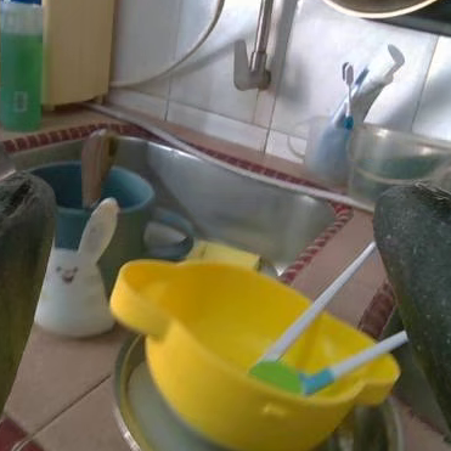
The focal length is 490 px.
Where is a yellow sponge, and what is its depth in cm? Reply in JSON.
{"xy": [207, 251], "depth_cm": 69.5}
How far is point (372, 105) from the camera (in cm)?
64.3
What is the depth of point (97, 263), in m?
0.276
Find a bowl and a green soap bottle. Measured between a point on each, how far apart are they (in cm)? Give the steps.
Bowl: at (388, 157), depth ≈ 53.8 cm
Green soap bottle: at (21, 21), depth ≈ 63.7 cm
Difference in the image plane ≈ 46.9 cm
Depth difference = 63.7 - 53.8 = 9.9 cm
Distance = sqrt(difference in the image plane^2 + depth difference^2) = sqrt(46.9^2 + 9.9^2) = 47.9 cm
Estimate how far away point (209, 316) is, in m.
0.278
